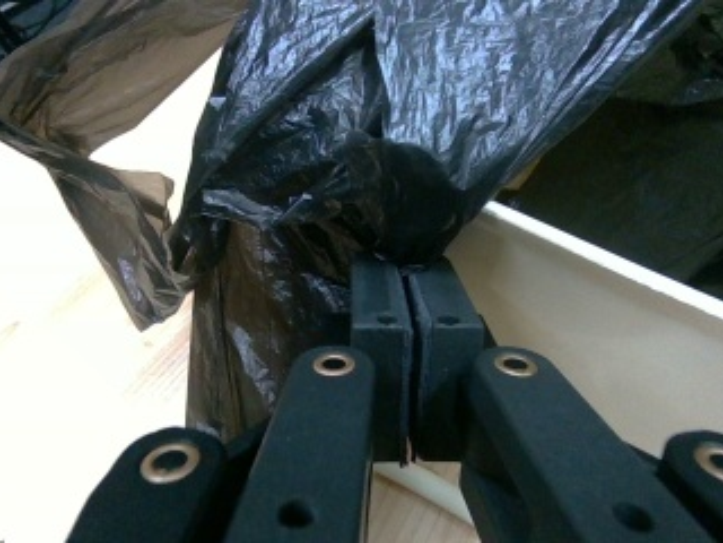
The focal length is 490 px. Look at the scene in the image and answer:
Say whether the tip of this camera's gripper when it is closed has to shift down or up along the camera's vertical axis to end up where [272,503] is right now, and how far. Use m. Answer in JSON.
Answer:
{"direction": "down", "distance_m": 0.017}

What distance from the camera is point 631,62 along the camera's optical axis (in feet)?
0.307

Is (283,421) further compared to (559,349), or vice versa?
(559,349)

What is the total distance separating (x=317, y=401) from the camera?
0.218 ft

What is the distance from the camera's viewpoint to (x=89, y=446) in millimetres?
212

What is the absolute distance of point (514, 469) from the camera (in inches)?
2.39

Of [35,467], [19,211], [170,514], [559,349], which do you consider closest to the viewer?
[170,514]

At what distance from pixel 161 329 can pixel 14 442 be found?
8.0cm

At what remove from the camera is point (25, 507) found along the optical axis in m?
0.201

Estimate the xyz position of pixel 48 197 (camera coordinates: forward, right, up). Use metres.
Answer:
(0.300, -0.195, 0.046)

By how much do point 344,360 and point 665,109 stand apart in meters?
0.181

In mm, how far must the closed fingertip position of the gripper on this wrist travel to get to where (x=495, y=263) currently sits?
26

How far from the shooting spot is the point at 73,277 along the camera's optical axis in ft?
0.867

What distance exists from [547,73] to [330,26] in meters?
0.050

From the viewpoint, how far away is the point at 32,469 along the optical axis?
0.210m

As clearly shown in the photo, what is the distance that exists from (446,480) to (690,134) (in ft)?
0.525

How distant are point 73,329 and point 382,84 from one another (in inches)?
8.67

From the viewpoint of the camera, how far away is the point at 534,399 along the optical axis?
6.7 centimetres

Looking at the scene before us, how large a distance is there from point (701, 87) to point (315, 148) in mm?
159

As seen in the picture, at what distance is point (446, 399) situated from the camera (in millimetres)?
82

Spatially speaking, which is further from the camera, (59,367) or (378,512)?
(59,367)

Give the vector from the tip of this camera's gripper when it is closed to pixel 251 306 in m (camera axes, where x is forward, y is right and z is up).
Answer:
(0.013, -0.035, -0.001)

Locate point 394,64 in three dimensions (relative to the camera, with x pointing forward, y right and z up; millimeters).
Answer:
(101, 7, 43)

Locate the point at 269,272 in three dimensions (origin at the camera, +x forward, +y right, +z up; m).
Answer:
(0.119, -0.022, 0.000)

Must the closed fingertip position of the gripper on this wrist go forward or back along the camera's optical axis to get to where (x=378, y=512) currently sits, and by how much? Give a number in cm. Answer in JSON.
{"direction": "forward", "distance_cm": 7.3}

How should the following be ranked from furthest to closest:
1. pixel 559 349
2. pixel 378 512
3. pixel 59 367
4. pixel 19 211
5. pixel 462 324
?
1. pixel 19 211
2. pixel 59 367
3. pixel 378 512
4. pixel 559 349
5. pixel 462 324

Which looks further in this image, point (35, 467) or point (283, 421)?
point (35, 467)
